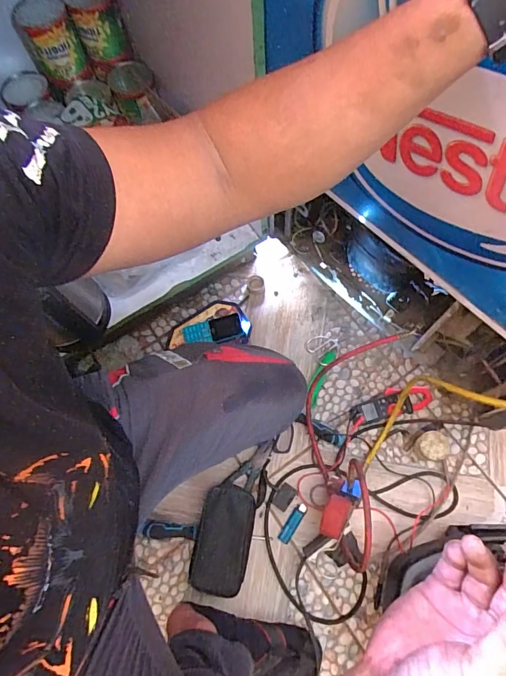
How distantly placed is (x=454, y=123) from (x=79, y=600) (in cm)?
53.0

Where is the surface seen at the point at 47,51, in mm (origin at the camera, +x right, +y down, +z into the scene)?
(-429, -599, 899)

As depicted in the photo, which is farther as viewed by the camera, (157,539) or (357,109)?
(157,539)

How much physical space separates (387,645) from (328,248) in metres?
0.737

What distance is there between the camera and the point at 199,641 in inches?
24.27

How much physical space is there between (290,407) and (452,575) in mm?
423

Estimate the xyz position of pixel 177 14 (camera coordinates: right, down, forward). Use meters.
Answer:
(-0.154, -0.669, 0.875)

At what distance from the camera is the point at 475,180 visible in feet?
1.406

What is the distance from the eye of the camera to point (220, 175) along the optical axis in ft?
1.077

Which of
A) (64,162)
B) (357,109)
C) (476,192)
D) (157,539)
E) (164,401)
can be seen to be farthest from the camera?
(157,539)

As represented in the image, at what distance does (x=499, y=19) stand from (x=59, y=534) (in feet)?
1.483

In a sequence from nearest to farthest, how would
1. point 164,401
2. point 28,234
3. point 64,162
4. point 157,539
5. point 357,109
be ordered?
1. point 28,234
2. point 64,162
3. point 357,109
4. point 164,401
5. point 157,539

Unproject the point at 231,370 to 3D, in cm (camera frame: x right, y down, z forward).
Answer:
(-3.2, 5.2, 64.6)

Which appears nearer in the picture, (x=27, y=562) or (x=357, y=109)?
(x=27, y=562)

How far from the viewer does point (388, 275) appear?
2.579ft

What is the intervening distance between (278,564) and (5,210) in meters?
0.776

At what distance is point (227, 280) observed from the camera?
3.302 ft

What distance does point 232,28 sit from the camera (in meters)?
0.928

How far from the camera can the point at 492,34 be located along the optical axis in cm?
24.8

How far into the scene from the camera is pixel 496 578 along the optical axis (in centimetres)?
27.0

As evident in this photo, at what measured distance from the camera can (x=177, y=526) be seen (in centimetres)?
79.5

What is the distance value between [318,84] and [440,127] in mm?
195

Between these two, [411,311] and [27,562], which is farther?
[411,311]
